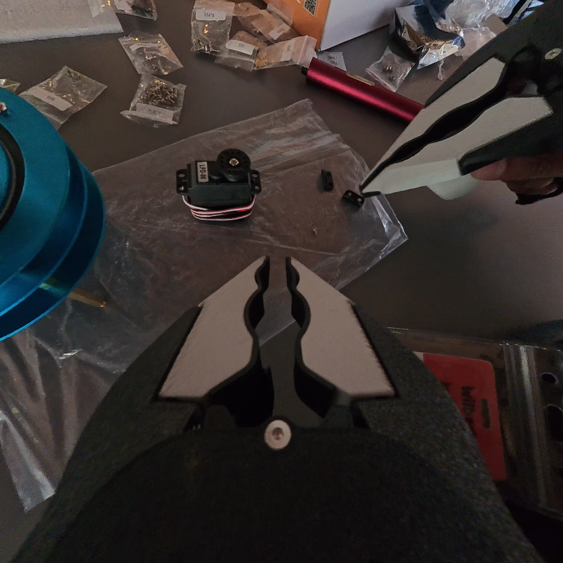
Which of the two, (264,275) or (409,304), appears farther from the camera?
(409,304)

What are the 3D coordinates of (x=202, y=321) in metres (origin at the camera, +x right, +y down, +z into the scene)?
(-0.029, 0.015, 0.086)

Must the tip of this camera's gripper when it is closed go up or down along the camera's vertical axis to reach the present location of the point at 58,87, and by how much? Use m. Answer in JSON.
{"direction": "up", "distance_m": 0.147}

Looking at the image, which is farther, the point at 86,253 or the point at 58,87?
the point at 58,87

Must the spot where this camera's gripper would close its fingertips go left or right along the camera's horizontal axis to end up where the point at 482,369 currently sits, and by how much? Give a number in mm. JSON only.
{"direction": "right", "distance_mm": 112}

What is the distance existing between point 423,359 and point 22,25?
1.373ft

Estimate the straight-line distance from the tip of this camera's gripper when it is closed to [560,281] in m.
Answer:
0.275

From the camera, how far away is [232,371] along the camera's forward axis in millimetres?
69

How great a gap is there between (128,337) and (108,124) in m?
0.178

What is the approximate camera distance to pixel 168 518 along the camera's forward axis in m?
0.040

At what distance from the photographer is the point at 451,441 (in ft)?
0.177

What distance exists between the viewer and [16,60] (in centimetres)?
19.9

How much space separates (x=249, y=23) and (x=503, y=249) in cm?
34.9

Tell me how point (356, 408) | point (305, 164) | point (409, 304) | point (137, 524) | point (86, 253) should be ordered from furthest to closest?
1. point (305, 164)
2. point (409, 304)
3. point (86, 253)
4. point (356, 408)
5. point (137, 524)

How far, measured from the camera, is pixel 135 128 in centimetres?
19.8

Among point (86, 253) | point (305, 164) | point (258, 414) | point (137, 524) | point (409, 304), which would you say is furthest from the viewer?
point (305, 164)

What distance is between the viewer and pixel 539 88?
138 millimetres

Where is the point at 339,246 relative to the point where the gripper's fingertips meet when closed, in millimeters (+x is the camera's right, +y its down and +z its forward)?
(48, -15, 44)

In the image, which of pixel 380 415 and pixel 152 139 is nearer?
pixel 380 415

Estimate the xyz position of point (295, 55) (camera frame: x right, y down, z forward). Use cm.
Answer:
(1.3, -21.7, 22.7)

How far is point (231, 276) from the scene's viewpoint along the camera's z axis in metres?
0.174

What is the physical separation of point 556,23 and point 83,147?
311 millimetres

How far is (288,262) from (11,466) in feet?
0.595

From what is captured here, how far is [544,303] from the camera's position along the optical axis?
0.701 ft

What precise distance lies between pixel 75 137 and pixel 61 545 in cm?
25.1

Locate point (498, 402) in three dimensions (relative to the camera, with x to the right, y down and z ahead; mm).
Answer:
(118, 66, 129)

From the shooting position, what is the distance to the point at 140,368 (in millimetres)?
70
